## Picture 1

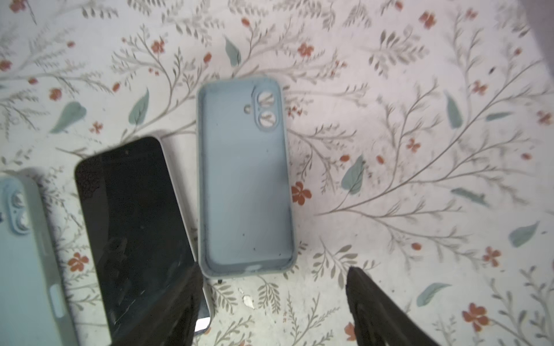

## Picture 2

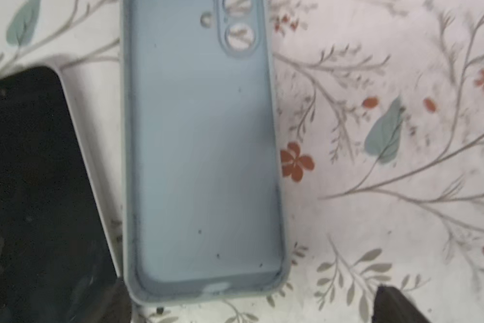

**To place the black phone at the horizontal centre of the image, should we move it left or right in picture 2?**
right

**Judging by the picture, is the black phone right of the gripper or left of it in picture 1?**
left

